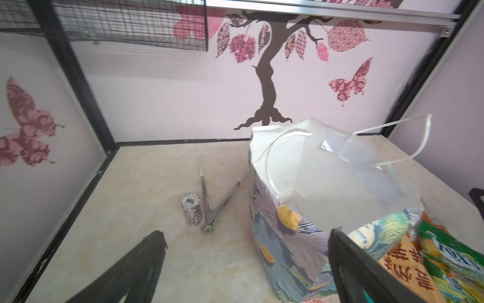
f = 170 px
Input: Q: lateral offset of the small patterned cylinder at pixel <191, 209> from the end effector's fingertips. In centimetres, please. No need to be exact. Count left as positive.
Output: 11
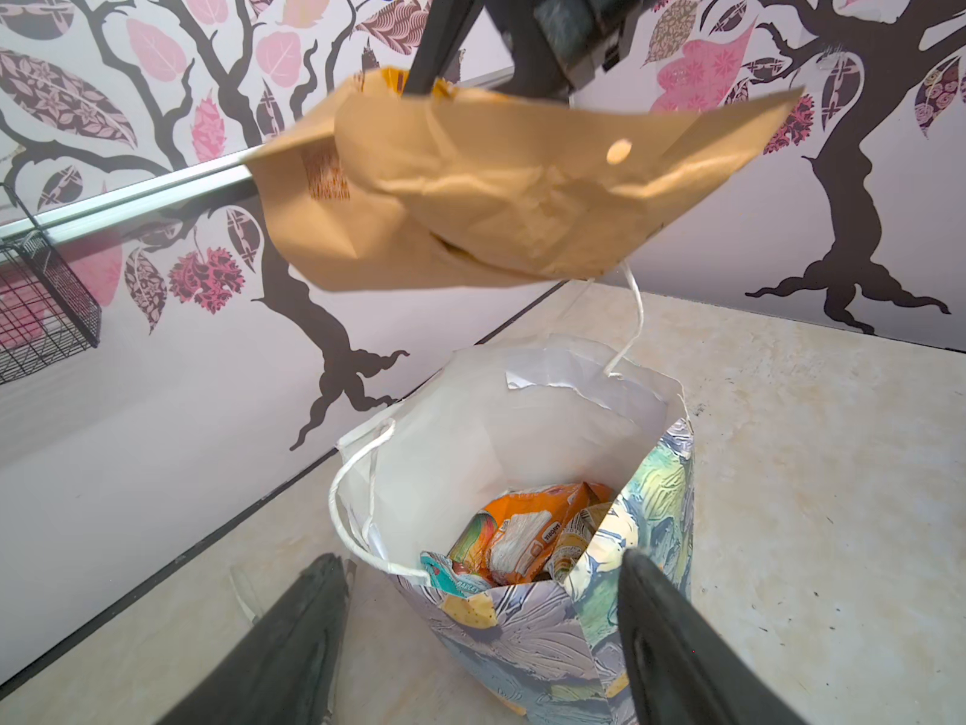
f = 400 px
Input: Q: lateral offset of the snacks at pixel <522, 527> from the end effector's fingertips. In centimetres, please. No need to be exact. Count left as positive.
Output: -4
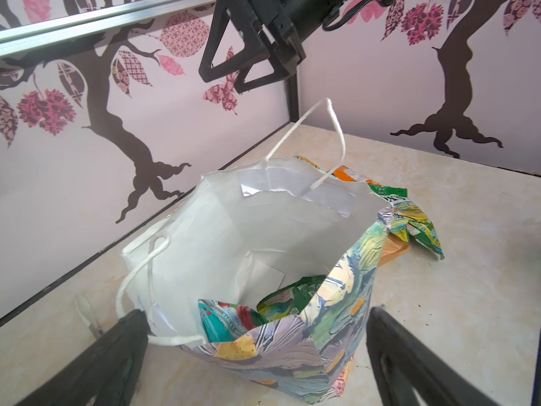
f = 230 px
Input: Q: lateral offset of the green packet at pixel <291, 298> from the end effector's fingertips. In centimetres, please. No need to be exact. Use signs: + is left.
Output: -6
